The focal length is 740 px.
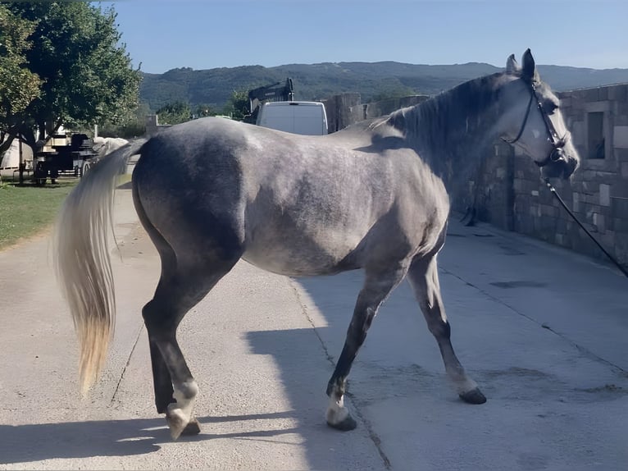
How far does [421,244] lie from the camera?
441 centimetres

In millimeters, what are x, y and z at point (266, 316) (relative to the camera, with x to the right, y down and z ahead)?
(-457, 782, 7203)

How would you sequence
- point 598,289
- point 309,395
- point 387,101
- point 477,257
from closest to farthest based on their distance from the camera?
point 309,395 → point 598,289 → point 477,257 → point 387,101

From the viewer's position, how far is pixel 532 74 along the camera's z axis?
4.77 meters

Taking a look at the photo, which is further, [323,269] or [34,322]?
[34,322]

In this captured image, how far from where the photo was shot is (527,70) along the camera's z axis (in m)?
4.77

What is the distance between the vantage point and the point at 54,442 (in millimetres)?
4043

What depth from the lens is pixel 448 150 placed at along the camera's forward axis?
4688 mm

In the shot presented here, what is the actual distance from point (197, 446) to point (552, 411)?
85.1 inches

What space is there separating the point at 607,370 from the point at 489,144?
194cm

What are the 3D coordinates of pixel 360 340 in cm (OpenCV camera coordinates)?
(27, 61, 433)

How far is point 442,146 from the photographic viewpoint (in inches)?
184

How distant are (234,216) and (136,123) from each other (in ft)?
184

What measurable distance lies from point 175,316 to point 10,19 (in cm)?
1641

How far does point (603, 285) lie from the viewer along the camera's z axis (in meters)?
8.77

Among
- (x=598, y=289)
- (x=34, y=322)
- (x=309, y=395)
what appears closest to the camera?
(x=309, y=395)

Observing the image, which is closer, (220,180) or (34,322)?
(220,180)

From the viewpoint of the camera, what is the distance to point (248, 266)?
1023cm

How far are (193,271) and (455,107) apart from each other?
2032 mm

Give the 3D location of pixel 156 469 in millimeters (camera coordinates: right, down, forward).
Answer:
(-788, 1168, 3711)

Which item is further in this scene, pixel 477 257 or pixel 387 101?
pixel 387 101

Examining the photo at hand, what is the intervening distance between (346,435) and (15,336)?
346cm

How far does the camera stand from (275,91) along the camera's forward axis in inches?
1216
